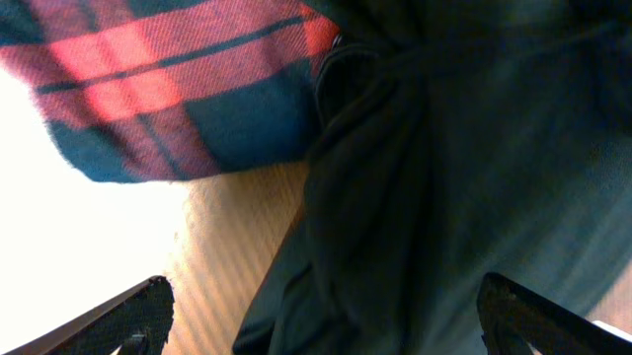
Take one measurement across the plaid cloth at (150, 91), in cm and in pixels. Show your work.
Real span ≈ 11.0 cm
Edge pixels: (31, 91), (312, 91)
Span in pixels = 312 − 31 = 281 px
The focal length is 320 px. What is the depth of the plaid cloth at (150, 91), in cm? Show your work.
Distance from the camera = focal length × real span ÷ span in pixels = 320 × 11.0 ÷ 281 = 12.5 cm
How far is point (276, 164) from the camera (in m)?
0.157
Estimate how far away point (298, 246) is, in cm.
16.7
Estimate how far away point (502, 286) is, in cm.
8.2
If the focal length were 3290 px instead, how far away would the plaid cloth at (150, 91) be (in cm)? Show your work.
Distance from the camera = focal length × real span ÷ span in pixels = 3290 × 11.0 ÷ 281 = 128.8 cm
